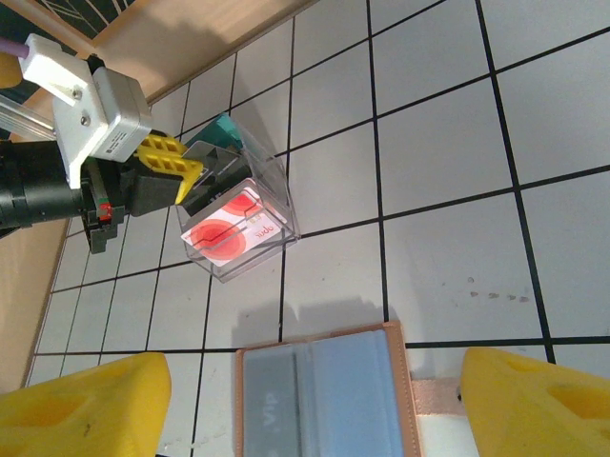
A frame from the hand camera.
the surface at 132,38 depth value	21.8 in.
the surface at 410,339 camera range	10.4 in.
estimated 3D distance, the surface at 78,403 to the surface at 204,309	13.4 in.
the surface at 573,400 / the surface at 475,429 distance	1.0 in.
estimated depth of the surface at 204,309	15.7 in.
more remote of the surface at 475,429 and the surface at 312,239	The surface at 312,239.
